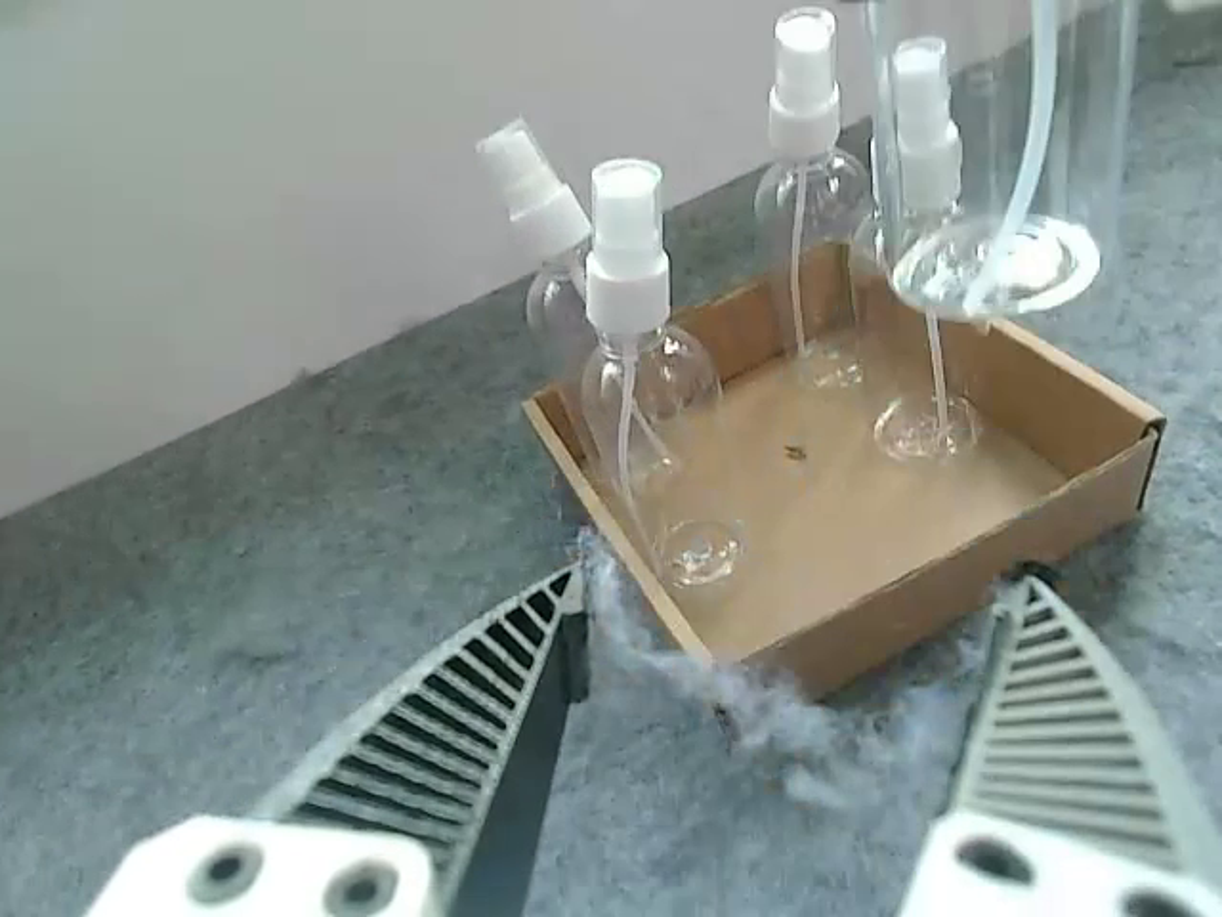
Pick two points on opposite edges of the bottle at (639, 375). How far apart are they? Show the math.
Real size ~ 3.9 cm
Endpoints: (583, 383), (714, 365)
Apparent size = sqrt((714 - 583)**2 + (383 - 365)**2) = 132 px
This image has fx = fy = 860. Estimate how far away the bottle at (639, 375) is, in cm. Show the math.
Distance from the camera = focal length * real size / apparent size = 860 * 3.9 / 132 = 25.4 cm
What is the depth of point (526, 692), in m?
0.106
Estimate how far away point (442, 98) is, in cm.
41.9
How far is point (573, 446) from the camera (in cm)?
34.4
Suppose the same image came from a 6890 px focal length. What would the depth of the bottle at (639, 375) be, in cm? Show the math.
Distance from the camera = focal length * real size / apparent size = 6890 * 3.9 / 132 = 203.6 cm
